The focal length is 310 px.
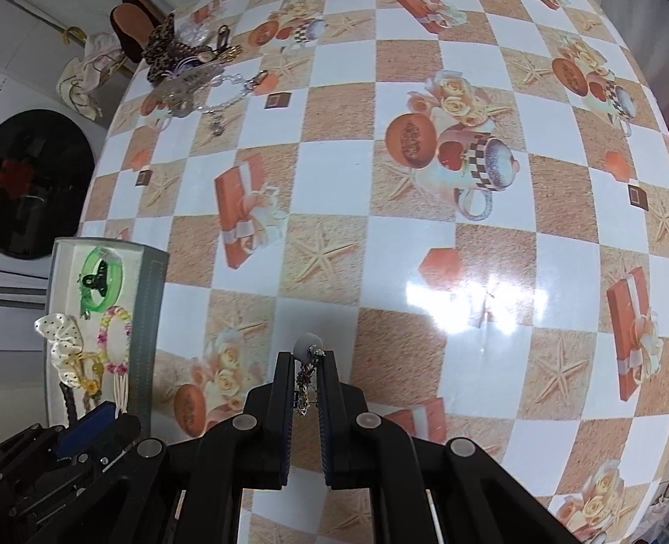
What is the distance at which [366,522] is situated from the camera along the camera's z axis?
0.607ft

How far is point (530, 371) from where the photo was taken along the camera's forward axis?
0.18 meters

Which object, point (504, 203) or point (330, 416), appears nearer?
point (330, 416)

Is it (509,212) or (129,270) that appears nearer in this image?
(509,212)

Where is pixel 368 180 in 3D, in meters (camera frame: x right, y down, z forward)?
(0.027, -0.070, 0.229)

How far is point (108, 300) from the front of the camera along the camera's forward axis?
0.27 m

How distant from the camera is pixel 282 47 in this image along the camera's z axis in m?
0.28

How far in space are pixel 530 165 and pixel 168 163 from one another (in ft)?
1.15

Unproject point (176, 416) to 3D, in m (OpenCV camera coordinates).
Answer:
(-0.147, 0.136, 0.241)

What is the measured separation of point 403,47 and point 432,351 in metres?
0.28

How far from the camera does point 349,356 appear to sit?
213 millimetres

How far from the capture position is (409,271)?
0.694 ft

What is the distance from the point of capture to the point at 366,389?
0.675ft

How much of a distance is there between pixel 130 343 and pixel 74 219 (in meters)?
0.92

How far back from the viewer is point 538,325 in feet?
0.60

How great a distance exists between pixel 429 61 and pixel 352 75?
76mm

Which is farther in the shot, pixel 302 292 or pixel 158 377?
pixel 158 377

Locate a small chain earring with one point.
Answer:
[306,374]
